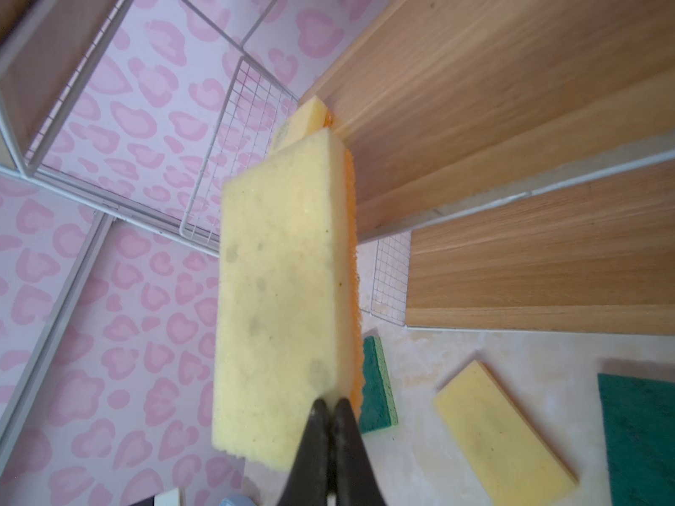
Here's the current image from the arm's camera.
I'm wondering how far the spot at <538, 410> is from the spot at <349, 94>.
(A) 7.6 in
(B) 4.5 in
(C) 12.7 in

C

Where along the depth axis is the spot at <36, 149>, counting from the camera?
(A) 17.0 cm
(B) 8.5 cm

A

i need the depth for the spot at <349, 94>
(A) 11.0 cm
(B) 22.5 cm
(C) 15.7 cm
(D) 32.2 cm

B

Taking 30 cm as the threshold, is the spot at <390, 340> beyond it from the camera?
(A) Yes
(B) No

A

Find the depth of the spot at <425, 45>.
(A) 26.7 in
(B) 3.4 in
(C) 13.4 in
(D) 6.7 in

D

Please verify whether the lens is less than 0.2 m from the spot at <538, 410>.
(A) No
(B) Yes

A

